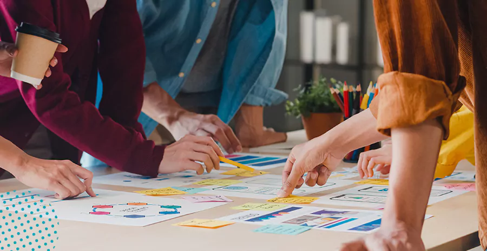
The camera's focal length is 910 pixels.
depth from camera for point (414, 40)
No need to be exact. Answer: 4 ft.
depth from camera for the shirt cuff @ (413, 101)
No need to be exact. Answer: 4 ft.
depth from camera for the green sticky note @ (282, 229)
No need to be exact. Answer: 5 ft.
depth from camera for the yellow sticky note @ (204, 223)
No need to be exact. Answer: 5 ft.
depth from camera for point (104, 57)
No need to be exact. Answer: 7 ft.
